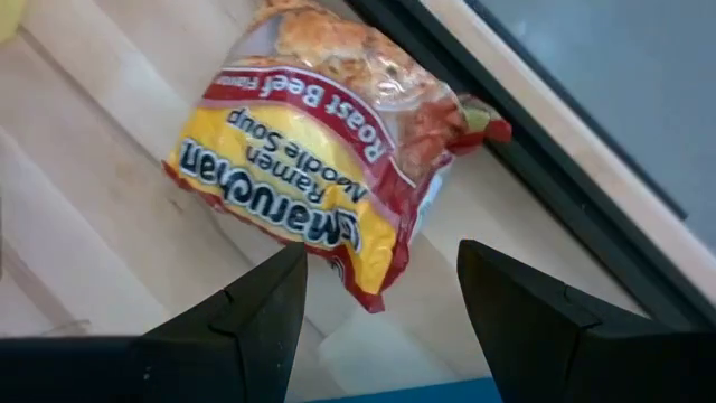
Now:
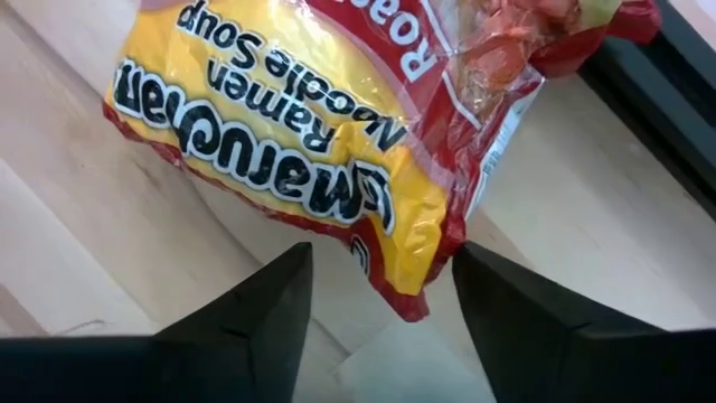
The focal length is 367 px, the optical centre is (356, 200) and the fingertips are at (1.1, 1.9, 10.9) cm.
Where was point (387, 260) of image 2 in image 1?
[356, 271]
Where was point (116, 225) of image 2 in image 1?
[149, 244]
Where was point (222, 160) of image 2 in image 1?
[252, 206]
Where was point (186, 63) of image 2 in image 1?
[232, 145]
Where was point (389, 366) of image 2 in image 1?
[356, 346]
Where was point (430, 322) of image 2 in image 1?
[386, 314]
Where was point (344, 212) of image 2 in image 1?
[329, 240]
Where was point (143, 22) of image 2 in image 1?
[200, 116]
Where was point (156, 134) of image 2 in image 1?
[205, 187]
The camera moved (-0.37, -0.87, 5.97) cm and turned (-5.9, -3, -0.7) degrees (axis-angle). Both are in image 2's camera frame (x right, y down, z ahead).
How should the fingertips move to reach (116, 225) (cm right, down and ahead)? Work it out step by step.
Match in image 1: (149, 244)
Lens distortion: small
Corrected for the turn = (149, 244) rotated by (5.9, 3, 0.7) degrees = (175, 203)
Parallax in x = 175 - 116 = 59 px
Pixels from centre = 175 - 356 = -181 px
Depth = (focal length * move right - pixels from centre * move ahead) / parallax = (367 * (-0.37) - (-181) * 5.97) / 59 = (-135.79 - (-1080.57)) / 59 = 944.78 / 59 = 16.0 cm
Right of the camera = (x - centre x) * depth / focal length = (116 - 356) * 16.0 / 367 = -10.5 cm
Down from the camera = (y - centre y) * depth / focal length = (225 - 200) * 16.0 / 367 = 1.1 cm
From the fingertips = (right, down, depth) - fingertips = (-10.5, 1.1, 16.0) - (1.1, 1.9, 10.9) = (-11.6, -0.8, 5.1) cm
Is that point where the fingertips would close? no
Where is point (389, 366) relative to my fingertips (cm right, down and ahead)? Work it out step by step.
Match in image 1: (356, 346)
Lens distortion: small
Corrected for the turn = (356, 346) rotated by (5.9, 3, 0.7) degrees = (373, 304)
Parallax in y = 304 - 366 = -62 px
Pixels from centre = 304 - 200 = 104 px
Depth = (focal length * move down - pixels from centre * move ahead) / parallax = (367 * (-0.87) - 104 * 5.97) / (-62) = (-319.29 - 620.88) / (-62) = -940.17 / (-62) = 15.2 cm
Right of the camera = (x - centre x) * depth / focal length = (389 - 356) * 15.2 / 367 = 1.4 cm
Down from the camera = (y - centre y) * depth / focal length = (366 - 200) * 15.2 / 367 = 6.9 cm
From the fingertips = (right, down, depth) - fingertips = (1.4, 6.9, 15.2) - (1.1, 1.9, 10.9) = (0.3, 5.0, 4.3) cm
Is that point where the fingertips would close? no
